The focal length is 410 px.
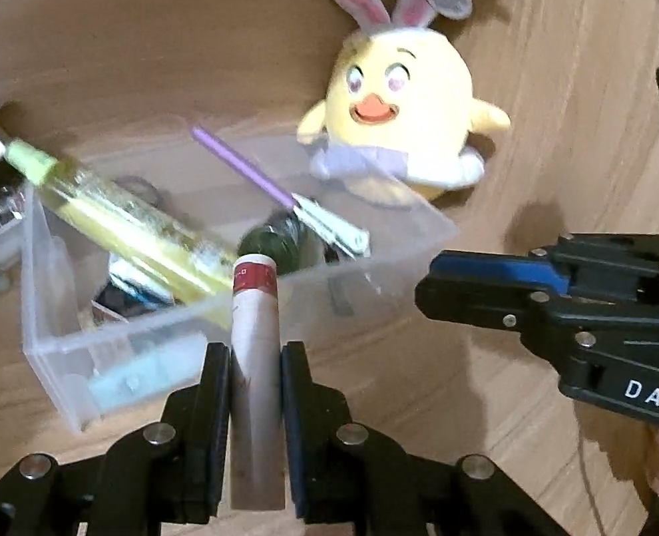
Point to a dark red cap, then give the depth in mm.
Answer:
(254, 275), 139 mm

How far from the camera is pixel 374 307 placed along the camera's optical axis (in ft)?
0.876

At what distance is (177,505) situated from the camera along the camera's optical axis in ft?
0.208

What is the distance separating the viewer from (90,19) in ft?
0.800

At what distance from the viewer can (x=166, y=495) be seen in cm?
6.4

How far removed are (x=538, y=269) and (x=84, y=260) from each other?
0.299 metres

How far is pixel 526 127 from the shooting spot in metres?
0.356

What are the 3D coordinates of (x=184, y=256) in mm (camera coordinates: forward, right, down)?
(219, -81, -6)

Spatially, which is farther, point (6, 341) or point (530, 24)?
point (530, 24)

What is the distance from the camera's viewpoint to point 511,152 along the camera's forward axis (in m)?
0.380

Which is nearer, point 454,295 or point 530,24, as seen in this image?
point 454,295

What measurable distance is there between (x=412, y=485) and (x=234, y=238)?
289mm

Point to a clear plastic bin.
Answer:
[44,355]

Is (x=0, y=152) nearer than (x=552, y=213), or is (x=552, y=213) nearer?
(x=0, y=152)

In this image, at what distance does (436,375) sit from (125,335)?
0.196m

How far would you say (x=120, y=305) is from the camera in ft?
0.668

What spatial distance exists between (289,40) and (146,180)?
21.3 centimetres

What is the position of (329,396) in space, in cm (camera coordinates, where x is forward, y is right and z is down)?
(9.8, 0.1, 3.2)

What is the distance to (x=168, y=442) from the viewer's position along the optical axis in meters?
0.074
